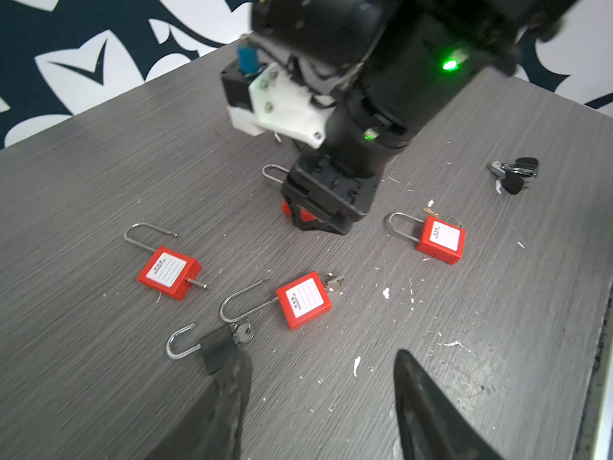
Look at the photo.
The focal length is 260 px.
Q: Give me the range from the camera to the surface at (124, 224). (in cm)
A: 32.6 cm
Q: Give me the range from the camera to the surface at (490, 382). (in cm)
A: 24.0 cm
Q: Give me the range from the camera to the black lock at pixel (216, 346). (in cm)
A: 24.7 cm
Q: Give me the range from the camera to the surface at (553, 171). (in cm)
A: 36.3 cm
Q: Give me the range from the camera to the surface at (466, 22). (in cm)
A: 10.8 cm
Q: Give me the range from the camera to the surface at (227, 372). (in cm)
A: 8.2 cm
